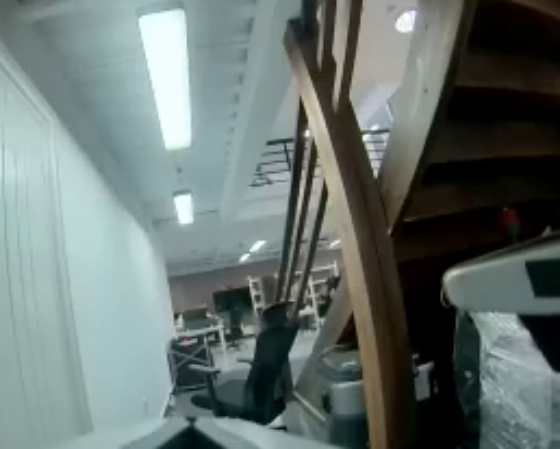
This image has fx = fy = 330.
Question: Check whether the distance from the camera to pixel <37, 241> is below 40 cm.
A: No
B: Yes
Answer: A

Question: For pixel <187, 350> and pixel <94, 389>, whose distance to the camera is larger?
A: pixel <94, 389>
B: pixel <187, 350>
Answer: B

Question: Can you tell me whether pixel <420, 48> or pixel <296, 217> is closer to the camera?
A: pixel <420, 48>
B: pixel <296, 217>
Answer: A

